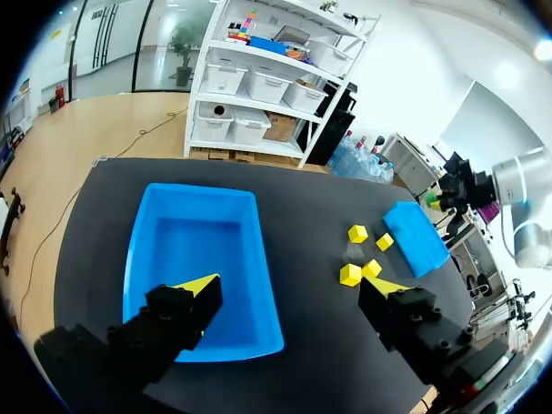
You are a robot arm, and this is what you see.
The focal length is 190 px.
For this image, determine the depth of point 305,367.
20.2 cm or so.
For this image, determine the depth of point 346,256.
37.1 cm or so.
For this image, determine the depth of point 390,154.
250.2 cm or so.
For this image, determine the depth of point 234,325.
21.9 cm or so.
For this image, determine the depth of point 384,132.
220.6 cm or so.
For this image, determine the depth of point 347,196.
52.0 cm or so.
